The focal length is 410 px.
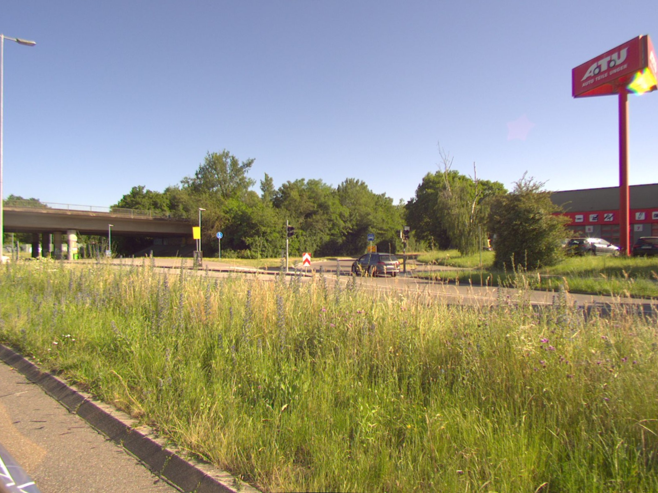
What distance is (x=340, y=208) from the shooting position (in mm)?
73240

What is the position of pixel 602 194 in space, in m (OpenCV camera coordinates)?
(30.94, -5.80, 47.40)

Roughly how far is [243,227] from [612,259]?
4847cm

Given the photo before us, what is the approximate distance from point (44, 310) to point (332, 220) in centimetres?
6467

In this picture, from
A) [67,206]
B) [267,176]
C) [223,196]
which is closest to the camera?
[67,206]

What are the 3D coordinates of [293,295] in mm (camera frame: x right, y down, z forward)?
(-503, 670, 5747)

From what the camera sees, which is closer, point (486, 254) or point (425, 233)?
point (486, 254)

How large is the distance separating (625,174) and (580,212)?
71.9 feet

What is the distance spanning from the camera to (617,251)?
27308 millimetres

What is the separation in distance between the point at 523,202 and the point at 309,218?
44.0 meters

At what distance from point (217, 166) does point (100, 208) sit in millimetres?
17211

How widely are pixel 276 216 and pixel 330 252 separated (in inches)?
512

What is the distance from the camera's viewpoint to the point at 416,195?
69274 millimetres

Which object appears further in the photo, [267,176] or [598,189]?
[267,176]

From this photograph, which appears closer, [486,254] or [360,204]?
[486,254]

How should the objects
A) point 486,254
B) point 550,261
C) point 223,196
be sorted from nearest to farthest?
point 550,261 → point 486,254 → point 223,196

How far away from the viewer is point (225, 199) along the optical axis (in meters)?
65.4

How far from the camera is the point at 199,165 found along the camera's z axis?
6590 centimetres

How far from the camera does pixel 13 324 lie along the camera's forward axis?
20.2 ft

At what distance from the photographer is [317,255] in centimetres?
7020

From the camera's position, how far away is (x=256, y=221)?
6042cm

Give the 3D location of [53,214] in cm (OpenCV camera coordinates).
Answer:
(-3563, -402, 5211)

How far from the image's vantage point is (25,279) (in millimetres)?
11635
